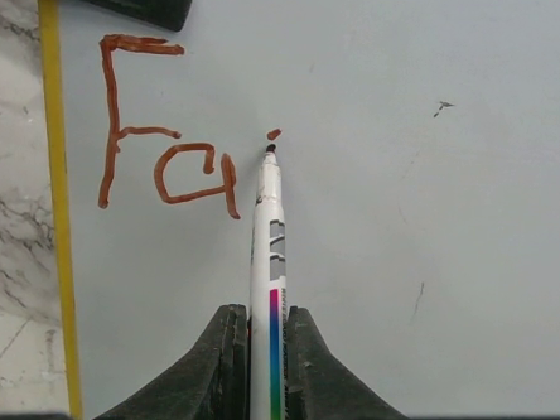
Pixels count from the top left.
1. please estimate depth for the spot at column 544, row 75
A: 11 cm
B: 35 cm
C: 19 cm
C
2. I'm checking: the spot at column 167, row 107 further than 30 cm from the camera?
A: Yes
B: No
B
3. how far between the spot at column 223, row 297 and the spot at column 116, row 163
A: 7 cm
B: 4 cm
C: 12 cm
A
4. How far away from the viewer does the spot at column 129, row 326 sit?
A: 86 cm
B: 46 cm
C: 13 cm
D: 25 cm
D
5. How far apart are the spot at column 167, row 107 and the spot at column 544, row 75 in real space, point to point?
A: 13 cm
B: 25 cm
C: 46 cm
A
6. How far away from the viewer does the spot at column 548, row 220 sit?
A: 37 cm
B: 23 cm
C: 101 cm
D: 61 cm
B
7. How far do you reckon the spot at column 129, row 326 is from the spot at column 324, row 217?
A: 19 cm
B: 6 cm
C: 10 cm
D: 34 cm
C
